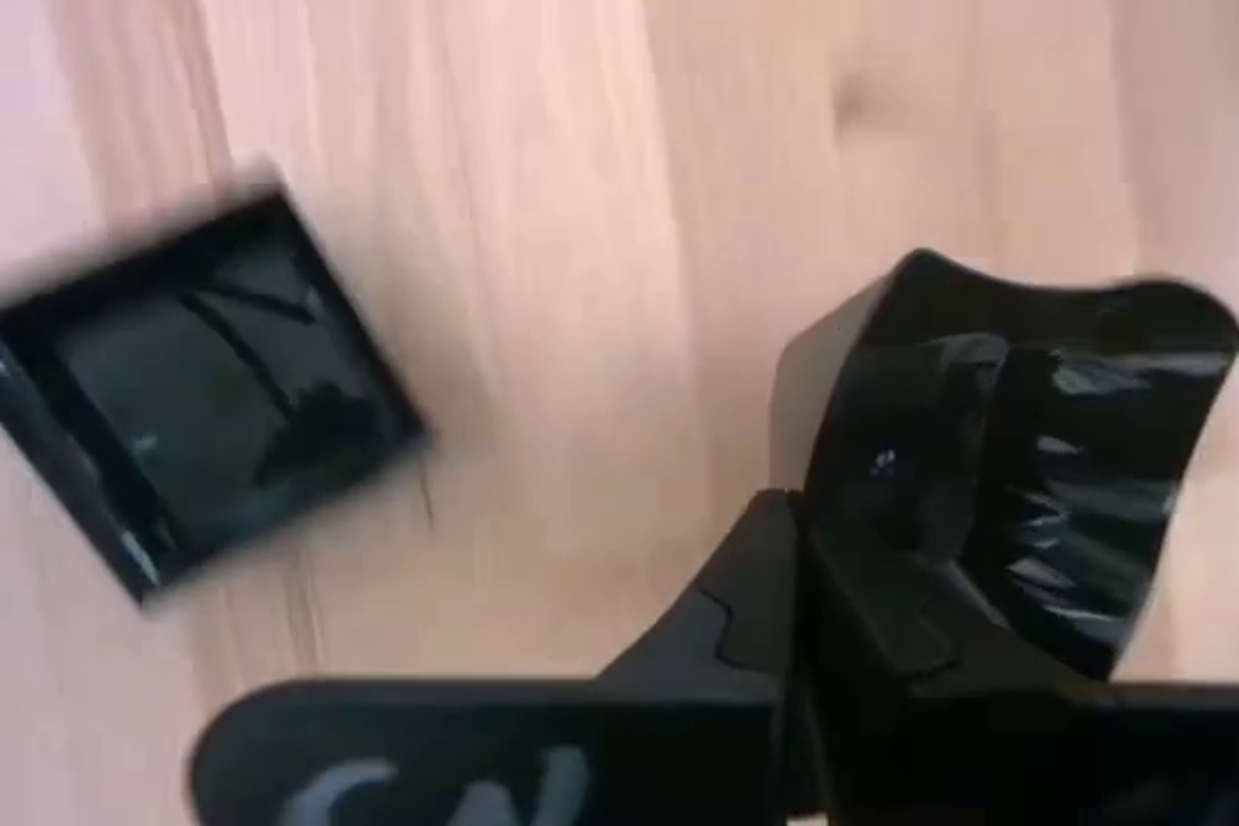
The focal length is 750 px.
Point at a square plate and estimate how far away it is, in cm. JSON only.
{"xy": [191, 391], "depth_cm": 14.3}
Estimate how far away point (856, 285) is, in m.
0.198
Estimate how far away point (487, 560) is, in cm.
17.2
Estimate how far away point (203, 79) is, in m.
0.155
